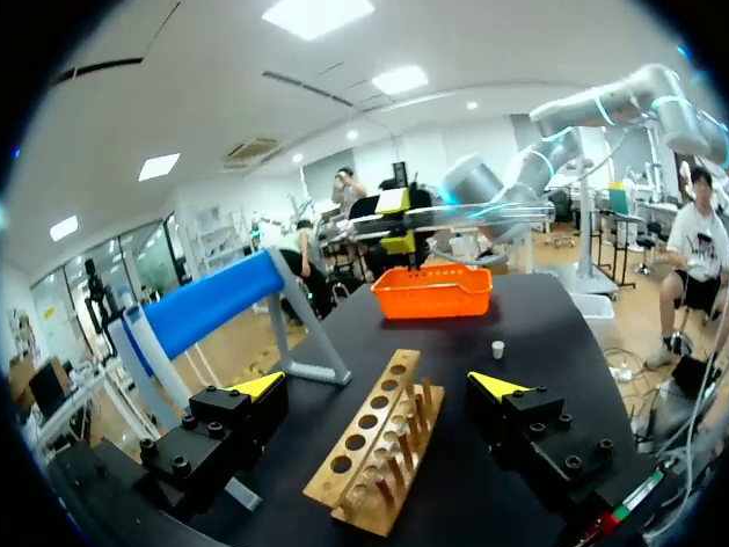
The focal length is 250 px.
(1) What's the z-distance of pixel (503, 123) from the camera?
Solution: 3.84 m.
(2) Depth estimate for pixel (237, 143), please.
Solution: 3.09 m.
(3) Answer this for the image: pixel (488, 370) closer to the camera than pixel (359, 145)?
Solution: Yes.
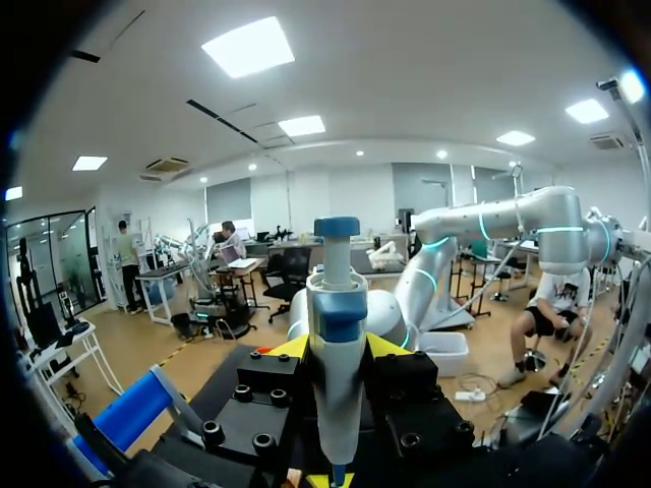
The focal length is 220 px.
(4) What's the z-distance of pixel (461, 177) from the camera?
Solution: 4.90 m.
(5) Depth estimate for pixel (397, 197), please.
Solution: 5.14 m.
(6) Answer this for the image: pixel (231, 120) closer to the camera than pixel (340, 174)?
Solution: Yes.
